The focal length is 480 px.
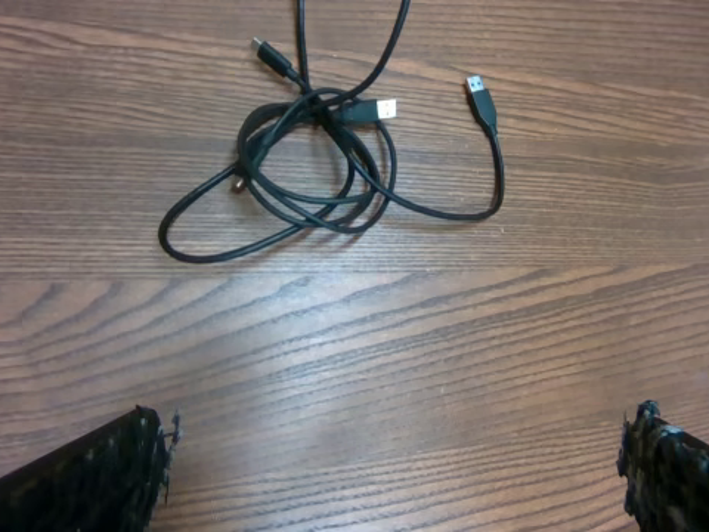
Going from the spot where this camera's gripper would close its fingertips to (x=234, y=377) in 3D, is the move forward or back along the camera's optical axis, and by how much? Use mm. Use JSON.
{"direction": "forward", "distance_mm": 204}

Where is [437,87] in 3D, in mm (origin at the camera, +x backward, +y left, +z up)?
(-363, -65, 136)

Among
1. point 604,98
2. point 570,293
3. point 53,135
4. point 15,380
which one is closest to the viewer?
point 15,380

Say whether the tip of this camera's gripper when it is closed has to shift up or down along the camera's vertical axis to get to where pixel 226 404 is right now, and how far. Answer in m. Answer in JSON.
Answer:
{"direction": "down", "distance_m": 0.049}

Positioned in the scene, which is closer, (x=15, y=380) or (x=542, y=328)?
(x=15, y=380)

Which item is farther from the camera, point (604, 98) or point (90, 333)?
point (604, 98)

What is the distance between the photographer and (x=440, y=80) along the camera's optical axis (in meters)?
0.365

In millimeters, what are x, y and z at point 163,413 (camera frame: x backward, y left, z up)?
(-288, 110, -85)

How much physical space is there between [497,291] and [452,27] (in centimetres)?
21.3

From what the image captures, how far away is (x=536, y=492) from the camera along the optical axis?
327 mm

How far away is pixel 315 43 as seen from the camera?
347 mm

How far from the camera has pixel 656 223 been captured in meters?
0.389

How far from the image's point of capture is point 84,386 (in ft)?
0.926

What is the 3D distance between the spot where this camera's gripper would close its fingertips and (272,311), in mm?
224

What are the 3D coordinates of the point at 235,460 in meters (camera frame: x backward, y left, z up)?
(-0.292, 0.070, -0.115)

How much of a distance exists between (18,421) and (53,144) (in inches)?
6.21

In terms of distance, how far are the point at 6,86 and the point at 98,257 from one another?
11.4 cm

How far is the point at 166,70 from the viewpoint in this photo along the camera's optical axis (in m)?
0.321

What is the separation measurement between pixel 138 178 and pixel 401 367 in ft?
0.670

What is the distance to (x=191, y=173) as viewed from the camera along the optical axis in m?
0.314

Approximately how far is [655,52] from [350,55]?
0.295 m

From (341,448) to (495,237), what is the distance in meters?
0.185

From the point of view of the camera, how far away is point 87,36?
0.315m

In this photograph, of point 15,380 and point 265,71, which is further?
point 265,71

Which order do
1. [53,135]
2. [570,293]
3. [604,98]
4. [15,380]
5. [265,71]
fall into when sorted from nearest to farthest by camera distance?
[15,380], [53,135], [265,71], [570,293], [604,98]

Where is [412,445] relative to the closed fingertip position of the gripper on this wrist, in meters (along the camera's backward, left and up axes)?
(-0.220, -0.030, -0.085)

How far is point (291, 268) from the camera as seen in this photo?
0.317 m
